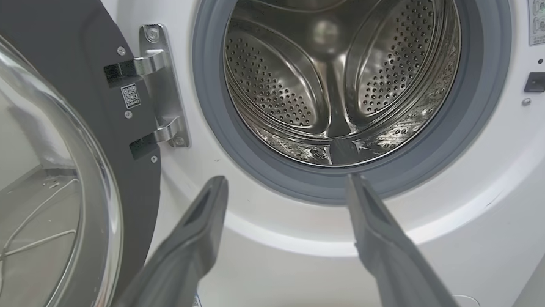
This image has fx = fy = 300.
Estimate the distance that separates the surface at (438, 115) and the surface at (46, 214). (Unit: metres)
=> Close to 0.440 m.
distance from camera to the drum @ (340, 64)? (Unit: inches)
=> It's roughly 27.6 in from the lens.
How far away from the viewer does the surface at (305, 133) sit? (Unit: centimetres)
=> Somewhere near 78.9 cm.
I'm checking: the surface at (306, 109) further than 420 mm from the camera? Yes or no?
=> Yes
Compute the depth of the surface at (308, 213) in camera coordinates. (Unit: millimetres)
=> That's 429 mm.
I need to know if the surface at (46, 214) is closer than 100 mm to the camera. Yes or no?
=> No
